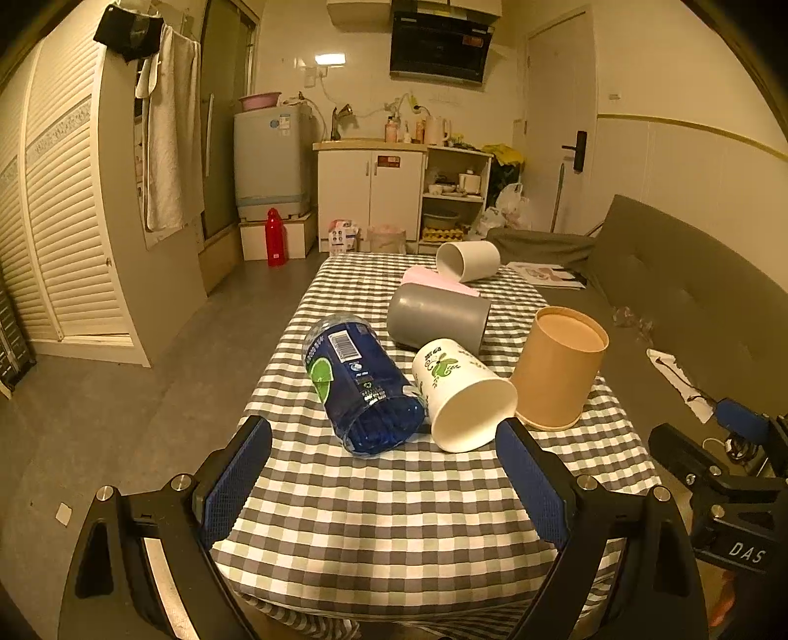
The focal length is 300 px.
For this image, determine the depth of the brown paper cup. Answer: roughly 0.213 m
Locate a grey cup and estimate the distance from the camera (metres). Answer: column 436, row 323, 0.298 m
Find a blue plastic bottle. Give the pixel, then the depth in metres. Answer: column 362, row 384, 0.199 m
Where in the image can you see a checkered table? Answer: column 394, row 517
